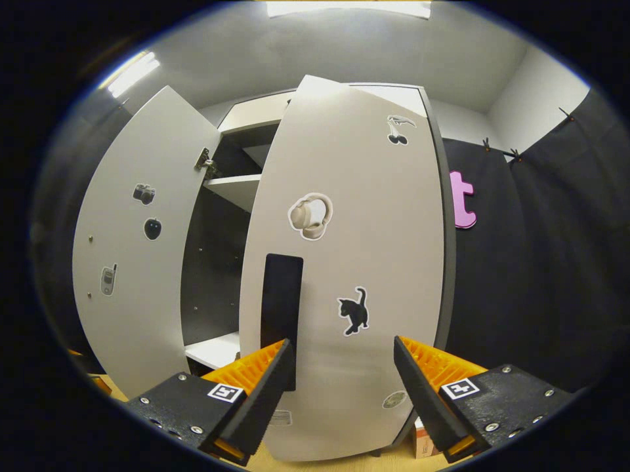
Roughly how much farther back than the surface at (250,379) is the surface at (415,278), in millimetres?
roughly 149mm
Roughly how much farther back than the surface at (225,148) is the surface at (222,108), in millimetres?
roughly 1211mm
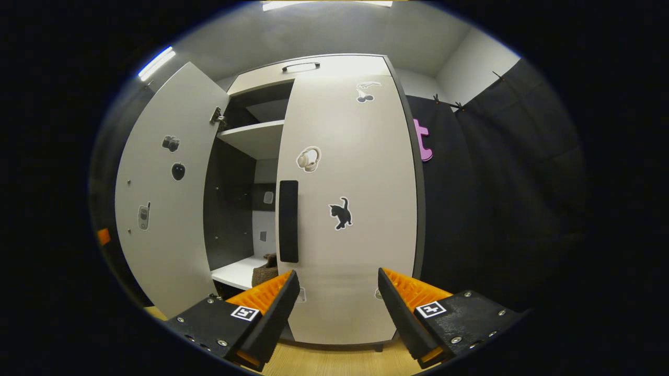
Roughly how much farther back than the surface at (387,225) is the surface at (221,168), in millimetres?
roughly 147mm
